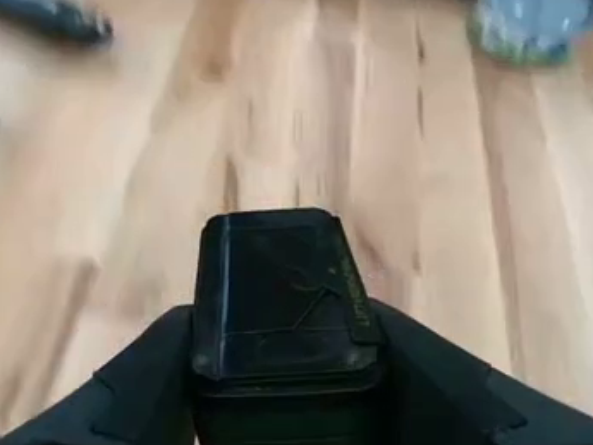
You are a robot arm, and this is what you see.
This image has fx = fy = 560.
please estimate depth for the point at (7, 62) Approximately 39.7 cm
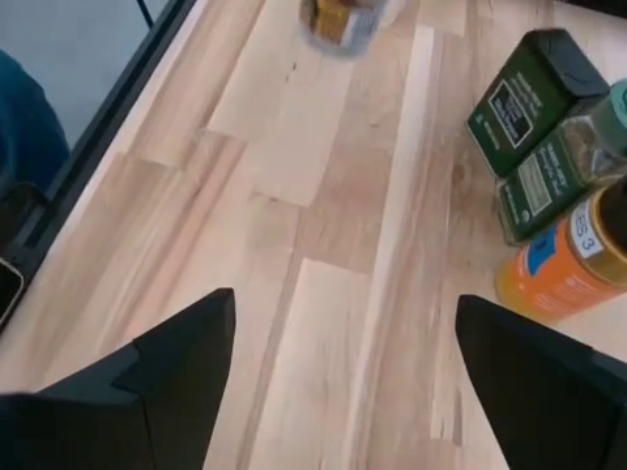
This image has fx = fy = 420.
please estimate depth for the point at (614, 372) Approximately 6.6 cm
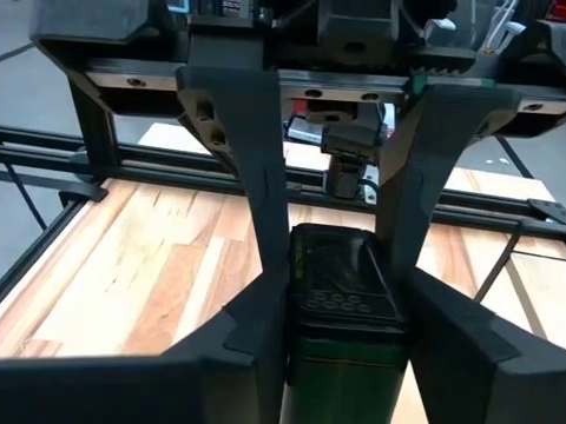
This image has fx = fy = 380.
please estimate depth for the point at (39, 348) Approximately 38.3 cm
